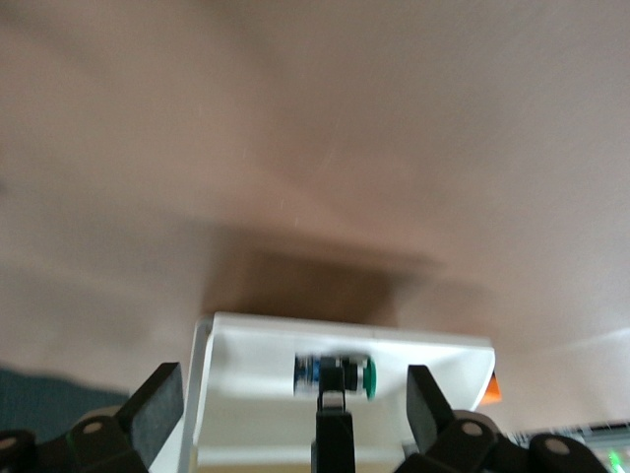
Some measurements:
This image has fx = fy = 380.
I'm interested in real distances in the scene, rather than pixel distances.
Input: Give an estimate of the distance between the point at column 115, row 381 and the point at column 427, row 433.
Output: 79.4 centimeters
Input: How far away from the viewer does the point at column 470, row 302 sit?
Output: 46.7 centimeters
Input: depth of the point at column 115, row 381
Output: 74.8 centimeters
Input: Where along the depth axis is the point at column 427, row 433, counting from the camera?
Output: 12.1 centimeters
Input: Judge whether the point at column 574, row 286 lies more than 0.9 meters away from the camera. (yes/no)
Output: no
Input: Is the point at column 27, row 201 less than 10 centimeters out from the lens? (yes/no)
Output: no
